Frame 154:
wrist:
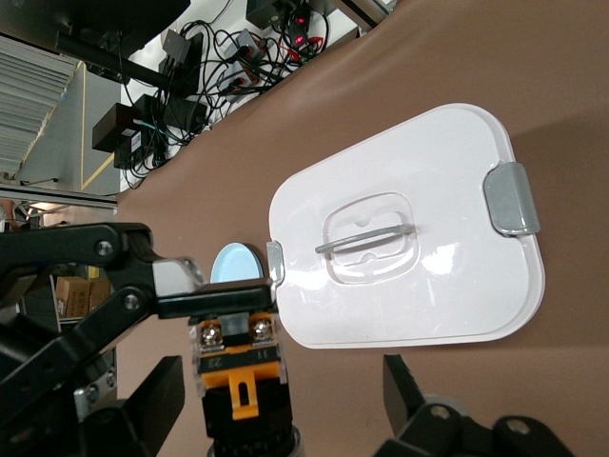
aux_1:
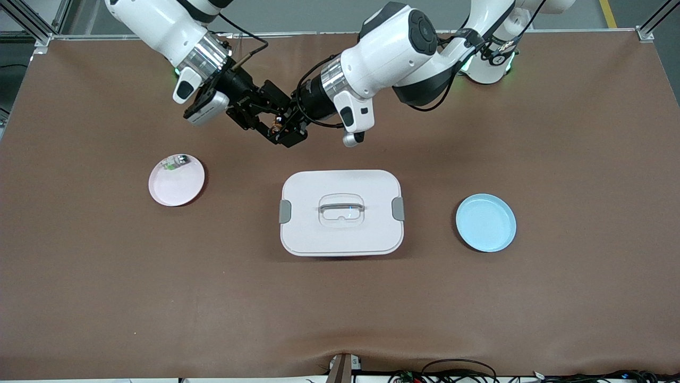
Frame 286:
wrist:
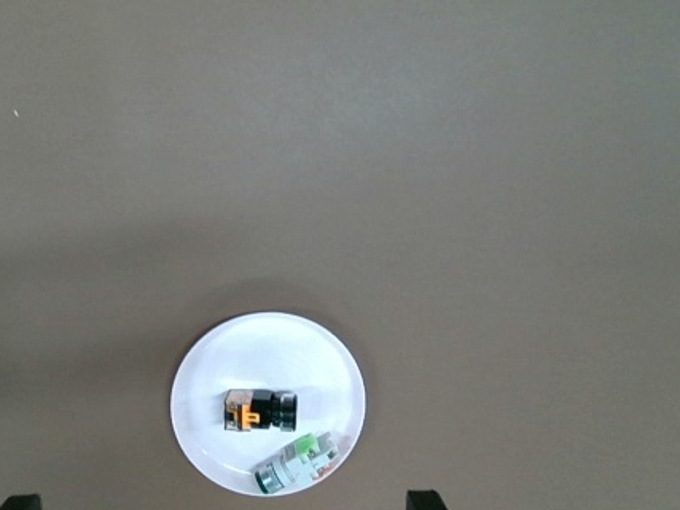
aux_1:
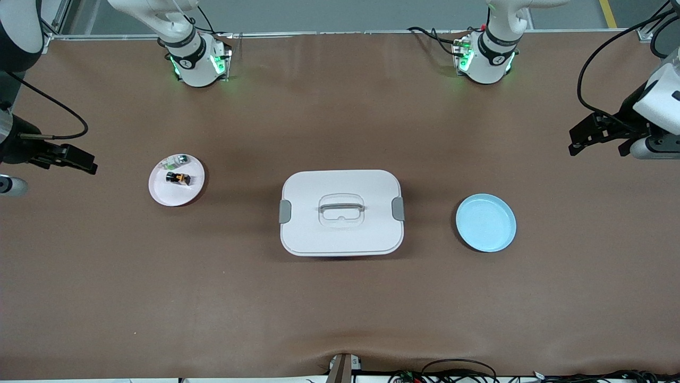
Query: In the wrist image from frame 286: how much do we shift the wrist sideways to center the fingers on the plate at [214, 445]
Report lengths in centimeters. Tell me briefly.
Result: Approximately 3 centimetres left.
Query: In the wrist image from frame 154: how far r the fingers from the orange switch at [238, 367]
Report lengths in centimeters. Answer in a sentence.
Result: It measures 4 centimetres.
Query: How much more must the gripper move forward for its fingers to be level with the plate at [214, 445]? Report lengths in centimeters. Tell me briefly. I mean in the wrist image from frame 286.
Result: Around 42 centimetres forward.
